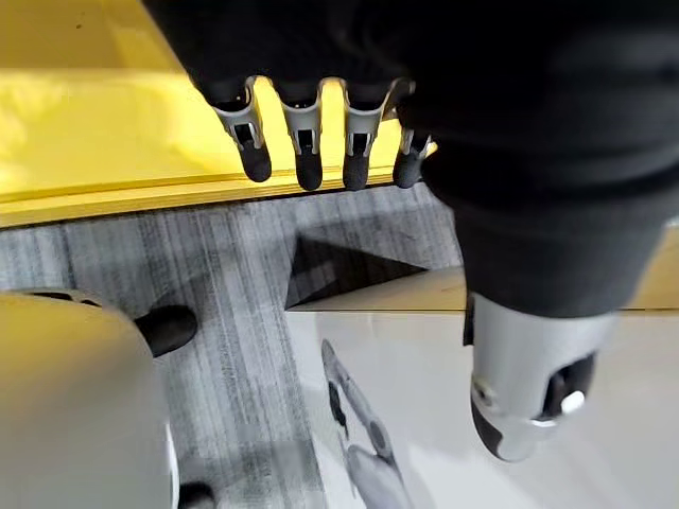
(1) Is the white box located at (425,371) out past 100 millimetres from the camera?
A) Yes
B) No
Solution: A)
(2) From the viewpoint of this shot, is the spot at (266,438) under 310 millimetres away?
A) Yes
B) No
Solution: B)
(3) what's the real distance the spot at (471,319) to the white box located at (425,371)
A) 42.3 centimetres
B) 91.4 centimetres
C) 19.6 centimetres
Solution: C)
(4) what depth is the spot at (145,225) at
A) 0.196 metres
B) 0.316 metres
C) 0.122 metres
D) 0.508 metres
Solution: D)
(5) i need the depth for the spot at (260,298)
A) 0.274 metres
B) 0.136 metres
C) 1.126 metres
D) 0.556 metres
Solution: D)
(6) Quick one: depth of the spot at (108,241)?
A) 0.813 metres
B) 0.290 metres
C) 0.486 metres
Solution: C)
